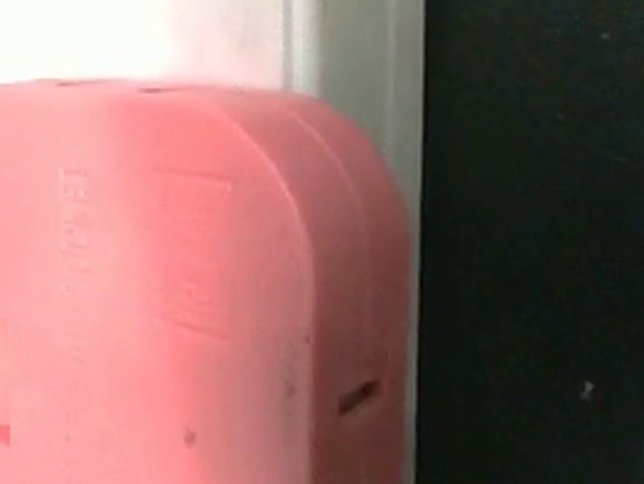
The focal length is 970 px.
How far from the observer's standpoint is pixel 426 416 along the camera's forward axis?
0.13 m

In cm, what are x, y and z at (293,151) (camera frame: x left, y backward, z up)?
(0.3, -8.4, 0.8)

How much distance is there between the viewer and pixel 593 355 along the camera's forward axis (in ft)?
0.38

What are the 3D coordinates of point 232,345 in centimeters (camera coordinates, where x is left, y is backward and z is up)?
(0.8, -8.8, -0.9)

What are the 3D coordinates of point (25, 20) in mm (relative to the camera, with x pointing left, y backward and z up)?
(37, -117, 28)

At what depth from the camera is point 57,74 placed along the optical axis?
115mm

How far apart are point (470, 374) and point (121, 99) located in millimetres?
59

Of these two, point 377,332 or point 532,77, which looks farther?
point 532,77

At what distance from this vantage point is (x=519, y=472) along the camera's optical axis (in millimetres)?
124

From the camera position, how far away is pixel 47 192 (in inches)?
3.89

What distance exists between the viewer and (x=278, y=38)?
98 millimetres

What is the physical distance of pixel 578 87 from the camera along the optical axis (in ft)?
0.36

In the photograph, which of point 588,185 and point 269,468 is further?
point 588,185

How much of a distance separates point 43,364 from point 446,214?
5.2cm

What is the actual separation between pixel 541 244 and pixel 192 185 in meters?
0.05

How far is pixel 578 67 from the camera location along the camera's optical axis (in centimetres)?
11.0

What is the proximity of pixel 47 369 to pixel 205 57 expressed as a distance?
0.04 metres

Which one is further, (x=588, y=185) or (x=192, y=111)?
(x=588, y=185)

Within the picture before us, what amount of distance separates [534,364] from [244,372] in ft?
0.15

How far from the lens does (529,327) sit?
0.392 ft

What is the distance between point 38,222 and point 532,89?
58mm
